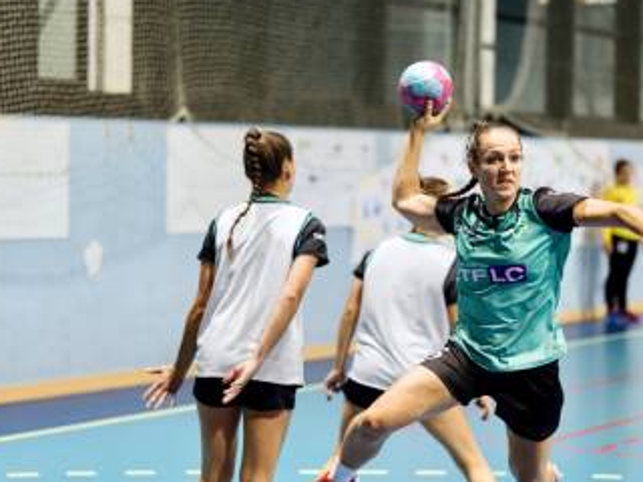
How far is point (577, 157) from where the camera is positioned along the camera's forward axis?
52.1ft

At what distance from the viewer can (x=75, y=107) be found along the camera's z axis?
10.5 m

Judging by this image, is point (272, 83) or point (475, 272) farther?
point (272, 83)

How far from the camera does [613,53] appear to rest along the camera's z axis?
58.1ft

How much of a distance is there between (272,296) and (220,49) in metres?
7.08

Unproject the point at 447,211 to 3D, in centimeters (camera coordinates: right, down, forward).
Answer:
(47, -11, 534)

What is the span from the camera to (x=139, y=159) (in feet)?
35.3

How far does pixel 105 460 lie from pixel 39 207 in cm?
275

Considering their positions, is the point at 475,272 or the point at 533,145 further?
the point at 533,145

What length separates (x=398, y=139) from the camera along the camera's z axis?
1327 centimetres

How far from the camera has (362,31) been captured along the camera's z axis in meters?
13.5

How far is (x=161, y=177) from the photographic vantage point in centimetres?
1093

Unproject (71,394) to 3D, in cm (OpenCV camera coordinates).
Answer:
(-177, 108, 1013)

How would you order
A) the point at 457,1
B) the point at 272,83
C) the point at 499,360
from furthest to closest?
the point at 457,1, the point at 272,83, the point at 499,360

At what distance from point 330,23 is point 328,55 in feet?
0.98

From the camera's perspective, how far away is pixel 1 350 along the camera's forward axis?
387 inches

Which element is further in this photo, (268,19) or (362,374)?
(268,19)

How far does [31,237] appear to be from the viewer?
1000 cm

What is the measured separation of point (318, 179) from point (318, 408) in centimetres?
311

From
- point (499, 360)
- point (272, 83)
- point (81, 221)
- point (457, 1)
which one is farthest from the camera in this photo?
point (457, 1)

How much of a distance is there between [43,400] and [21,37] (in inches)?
102

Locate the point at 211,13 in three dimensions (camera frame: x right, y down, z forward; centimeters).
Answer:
(-89, -186, 1166)

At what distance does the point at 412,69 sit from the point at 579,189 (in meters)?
10.6
